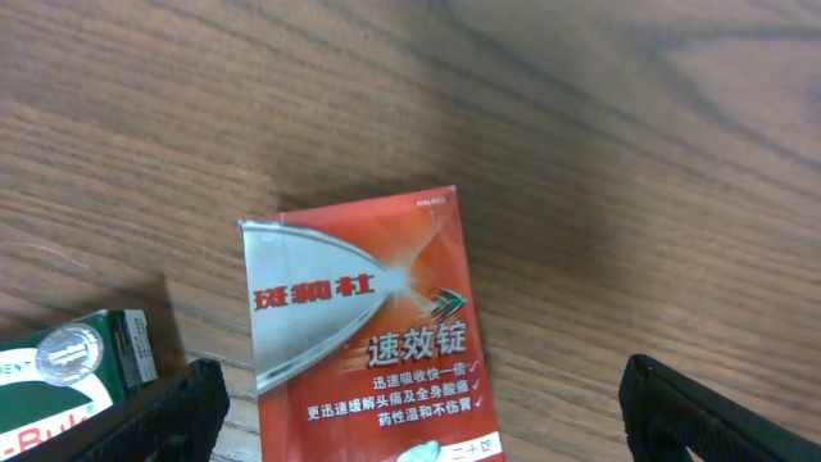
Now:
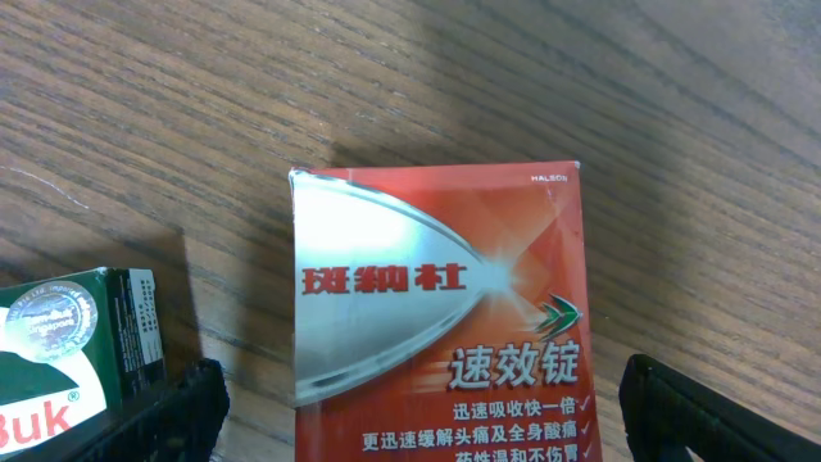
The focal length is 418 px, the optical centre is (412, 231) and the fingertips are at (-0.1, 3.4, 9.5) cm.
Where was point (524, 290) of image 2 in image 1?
[418, 287]
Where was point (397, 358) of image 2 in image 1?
[328, 349]
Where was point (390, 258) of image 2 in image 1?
[316, 275]
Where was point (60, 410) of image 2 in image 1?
[81, 419]
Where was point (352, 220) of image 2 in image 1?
[285, 251]
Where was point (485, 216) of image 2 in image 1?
[384, 236]
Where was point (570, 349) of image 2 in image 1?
[457, 327]
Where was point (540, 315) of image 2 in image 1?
[432, 304]
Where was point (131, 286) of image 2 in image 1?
[127, 323]
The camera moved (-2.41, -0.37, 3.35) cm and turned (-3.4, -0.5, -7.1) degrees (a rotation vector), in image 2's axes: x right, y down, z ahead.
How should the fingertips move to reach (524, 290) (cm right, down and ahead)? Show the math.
Match in image 1: (418, 287)
Lens distortion: small
With the camera's turn undone = (418, 287) rotated by (3.4, 0.5, 7.1) degrees = (416, 263)
Shift in x = 416 - 524 = -108 px
Pixels from centre = 416 - 412 = 4 px
Depth = (focal length * move right - pixels from centre * move ahead) / shift = (418 * (-2.41) - 4 * 3.35) / (-108) = (-1007.38 - 13.4) / (-108) = -1020.78 / (-108) = 9.5 cm
Right of the camera = (x - centre x) * depth / focal length = (524 - 412) * 9.5 / 418 = 2.5 cm
Down from the camera = (y - centre y) * depth / focal length = (290 - 231) * 9.5 / 418 = 1.3 cm
Offset = (right, down, depth) - fingertips = (2.5, 1.3, 9.5) - (-0.1, 3.4, 9.5) = (2.6, -2.1, 0.0) cm
Between the fingers? no
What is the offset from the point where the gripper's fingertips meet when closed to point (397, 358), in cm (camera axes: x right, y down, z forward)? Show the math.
Match in image 1: (328, 349)
Lens distortion: small
With the camera's turn undone = (328, 349) rotated by (3.4, 0.5, 7.1) degrees = (321, 312)
Shift in x = 321 - 397 = -76 px
Pixels from centre = 321 - 412 = -91 px
Depth = (focal length * move right - pixels from centre * move ahead) / shift = (418 * (-2.41) - (-91) * 3.35) / (-76) = (-1007.38 - (-304.85)) / (-76) = -702.53 / (-76) = 9.2 cm
Right of the camera = (x - centre x) * depth / focal length = (397 - 412) * 9.2 / 418 = -0.3 cm
Down from the camera = (y - centre y) * depth / focal length = (358 - 231) * 9.2 / 418 = 2.8 cm
Offset = (right, down, depth) - fingertips = (-0.3, 2.8, 9.2) - (-0.1, 3.4, 9.5) = (-0.2, -0.6, -0.3) cm
Between the fingers? yes
